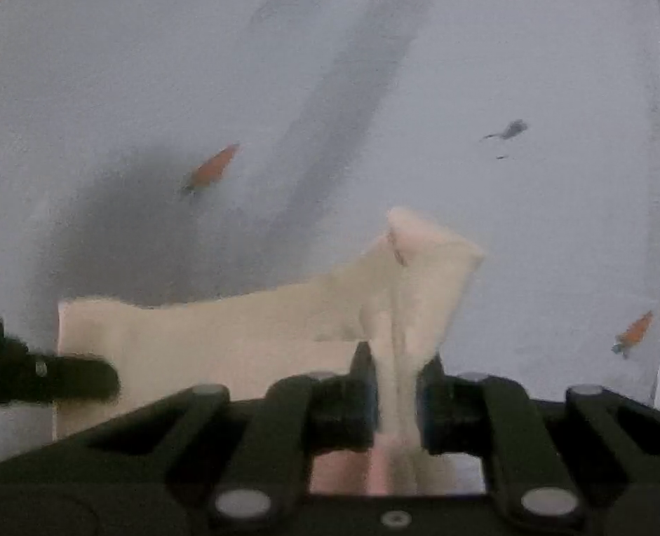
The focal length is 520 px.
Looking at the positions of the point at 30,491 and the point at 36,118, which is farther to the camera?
the point at 36,118

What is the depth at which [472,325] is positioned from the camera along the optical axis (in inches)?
19.39

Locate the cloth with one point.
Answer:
[220,340]

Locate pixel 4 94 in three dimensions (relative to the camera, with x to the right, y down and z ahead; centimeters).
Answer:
(-42.8, -20.7, 55.0)

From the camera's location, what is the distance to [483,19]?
0.458 metres

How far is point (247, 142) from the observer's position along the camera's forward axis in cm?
48.7

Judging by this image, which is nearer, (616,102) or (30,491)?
(30,491)

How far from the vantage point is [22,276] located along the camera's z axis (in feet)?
1.800

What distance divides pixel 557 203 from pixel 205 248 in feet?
1.147

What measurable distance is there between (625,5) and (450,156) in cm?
27.2

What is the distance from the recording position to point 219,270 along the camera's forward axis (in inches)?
19.62

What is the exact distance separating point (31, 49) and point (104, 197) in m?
0.240

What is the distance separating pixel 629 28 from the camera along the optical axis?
45.0 cm

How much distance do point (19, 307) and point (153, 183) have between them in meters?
0.245

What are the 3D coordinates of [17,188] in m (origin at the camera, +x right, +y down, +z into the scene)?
(-0.383, -0.085, 0.547)

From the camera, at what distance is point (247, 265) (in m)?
0.495

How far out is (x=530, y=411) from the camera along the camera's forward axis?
0.082m
